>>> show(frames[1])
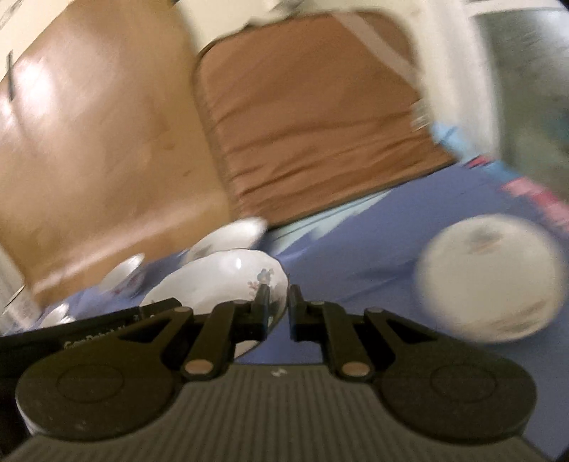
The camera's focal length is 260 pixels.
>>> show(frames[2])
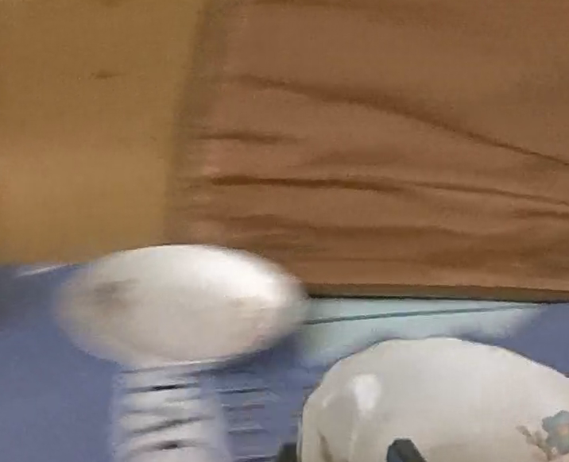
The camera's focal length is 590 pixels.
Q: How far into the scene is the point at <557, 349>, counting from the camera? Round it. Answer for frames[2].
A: The camera is 31 cm from the point at <557, 349>.
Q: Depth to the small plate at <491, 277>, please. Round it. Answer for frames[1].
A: Looks like 13 cm.
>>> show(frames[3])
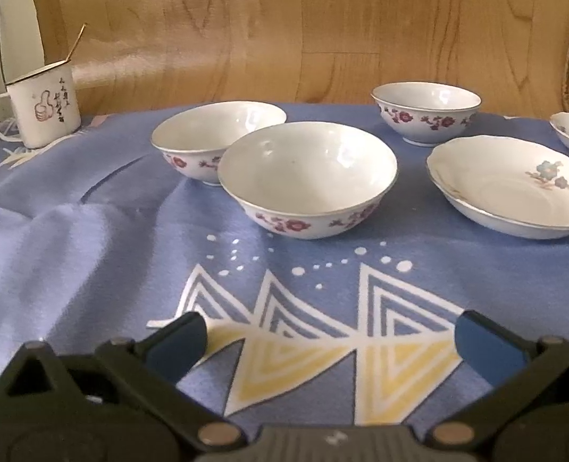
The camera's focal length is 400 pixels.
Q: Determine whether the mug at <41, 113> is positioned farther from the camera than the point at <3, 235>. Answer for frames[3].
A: Yes.
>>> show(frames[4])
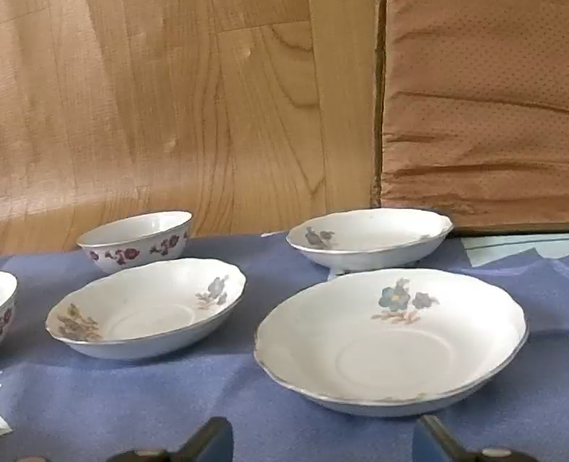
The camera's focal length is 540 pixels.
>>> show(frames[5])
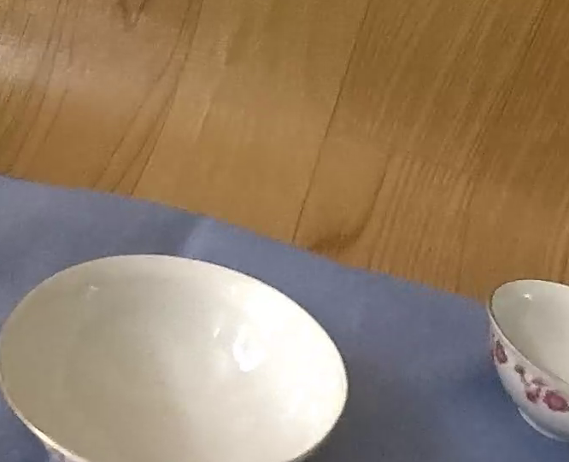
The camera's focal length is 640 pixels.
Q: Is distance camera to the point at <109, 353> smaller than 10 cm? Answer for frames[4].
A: No.
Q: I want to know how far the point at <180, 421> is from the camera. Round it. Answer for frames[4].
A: About 20 cm from the camera.
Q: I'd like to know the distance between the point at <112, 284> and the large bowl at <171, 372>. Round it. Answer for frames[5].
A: Roughly 3 cm.
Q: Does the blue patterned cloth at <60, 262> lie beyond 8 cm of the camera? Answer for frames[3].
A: Yes.
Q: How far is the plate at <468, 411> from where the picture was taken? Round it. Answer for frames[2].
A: It's roughly 17 cm from the lens.
